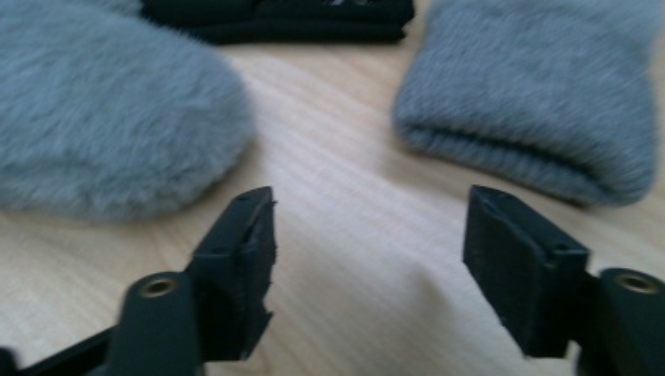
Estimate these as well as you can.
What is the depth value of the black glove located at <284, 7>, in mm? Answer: 165 mm
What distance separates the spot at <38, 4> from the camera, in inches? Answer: 4.8 in
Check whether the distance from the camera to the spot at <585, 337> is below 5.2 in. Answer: Yes
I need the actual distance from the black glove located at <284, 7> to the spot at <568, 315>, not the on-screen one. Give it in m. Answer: 0.157 m
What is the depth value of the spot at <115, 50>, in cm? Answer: 11.5 cm
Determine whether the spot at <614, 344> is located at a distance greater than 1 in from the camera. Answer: Yes
